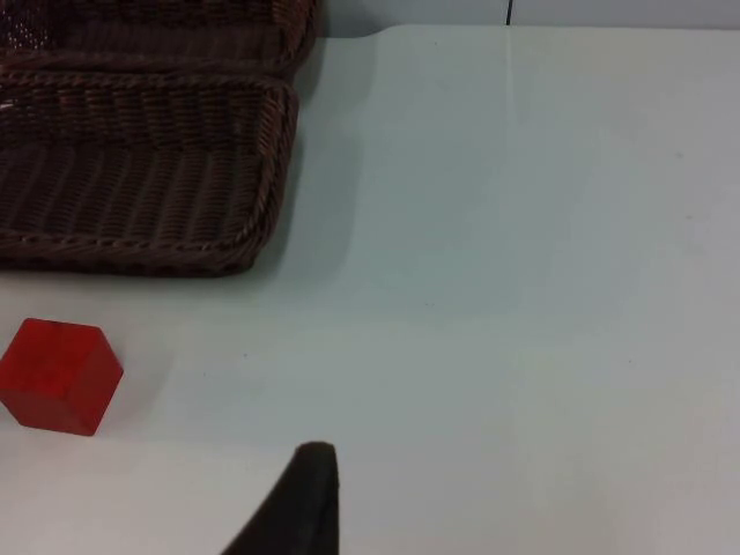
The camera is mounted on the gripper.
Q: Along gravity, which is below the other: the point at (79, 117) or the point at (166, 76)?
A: the point at (79, 117)
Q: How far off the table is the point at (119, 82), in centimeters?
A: 6.1 centimeters
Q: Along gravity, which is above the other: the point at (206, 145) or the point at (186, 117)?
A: the point at (186, 117)
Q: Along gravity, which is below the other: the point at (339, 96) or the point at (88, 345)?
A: the point at (339, 96)
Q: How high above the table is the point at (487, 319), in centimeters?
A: 0.0 centimeters
